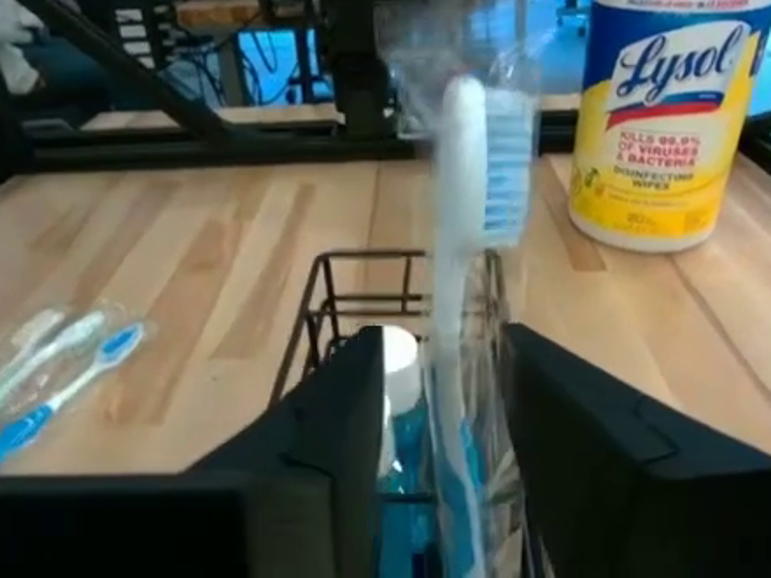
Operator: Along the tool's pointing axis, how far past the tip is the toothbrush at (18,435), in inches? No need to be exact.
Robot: Still 6 in.
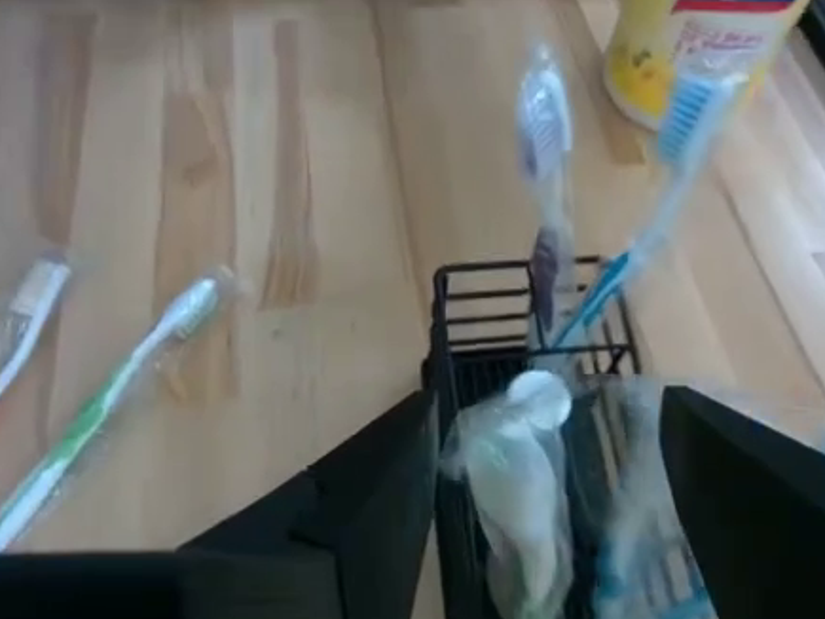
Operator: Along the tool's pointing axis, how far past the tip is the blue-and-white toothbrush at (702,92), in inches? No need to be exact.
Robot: Still 4 in.
